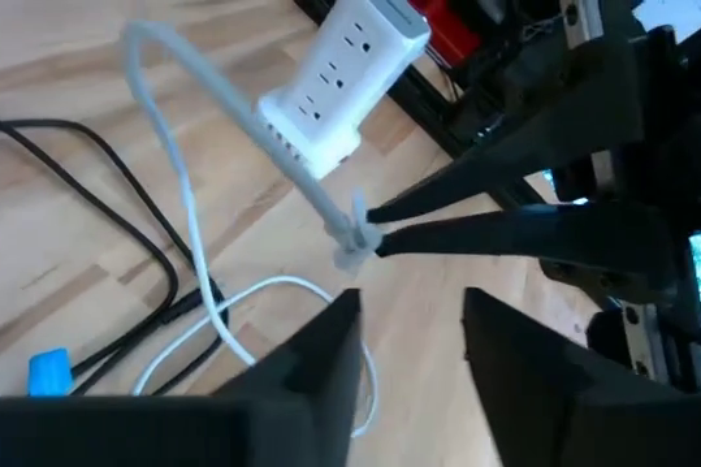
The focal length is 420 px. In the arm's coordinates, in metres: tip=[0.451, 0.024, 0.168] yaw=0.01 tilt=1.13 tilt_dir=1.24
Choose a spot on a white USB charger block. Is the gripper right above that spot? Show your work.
White USB charger block: at (373, 33)
Where the gripper would land: (200, 436)
Offset right in the image: about 0.015 m
Offset up in the image: about 0.231 m
Image right, in the arm's axes = (cos(yaw), sin(yaw)) = (cos(0.01), sin(0.01)) = (1.000, 0.010)
Image up, in the arm's axes = (-sin(yaw), cos(yaw)) = (-0.010, 1.000)
Move = offset right * image right + offset up * image up = 0.015 * (1.000, 0.010) + 0.231 * (-0.010, 1.000) = (0.013, 0.231) m
Goal = tip + move = (0.451, 0.024) + (0.013, 0.231) = (0.464, 0.255) m
Length of the move = sqrt(0.013^2 + 0.231^2) = 0.231 m
Lined up (within 0.02 m)? 0.231 >= 0.02, so no
